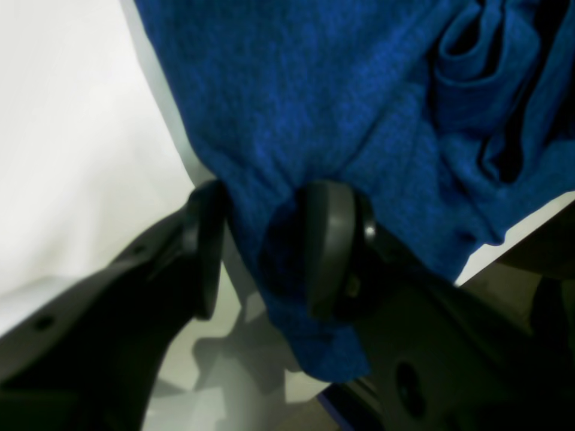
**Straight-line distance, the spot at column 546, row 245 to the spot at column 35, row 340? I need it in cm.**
85.5 cm

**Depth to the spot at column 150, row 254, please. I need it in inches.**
3.1 in

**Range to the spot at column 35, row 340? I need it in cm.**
5.2 cm

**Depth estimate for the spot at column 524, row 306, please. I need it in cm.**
134.8 cm

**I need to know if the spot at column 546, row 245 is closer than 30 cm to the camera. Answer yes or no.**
No

